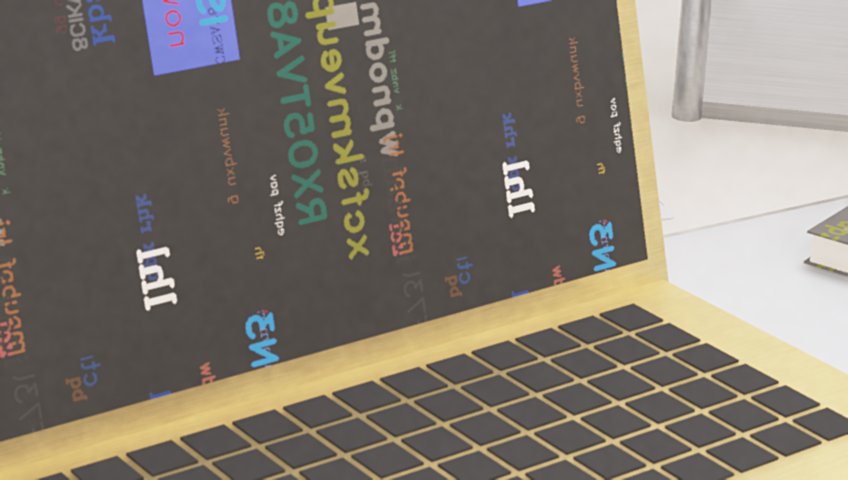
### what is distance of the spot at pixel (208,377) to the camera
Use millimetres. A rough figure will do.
711 mm

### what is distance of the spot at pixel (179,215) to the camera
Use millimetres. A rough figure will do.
701 mm

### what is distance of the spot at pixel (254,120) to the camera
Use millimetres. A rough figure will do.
715 mm

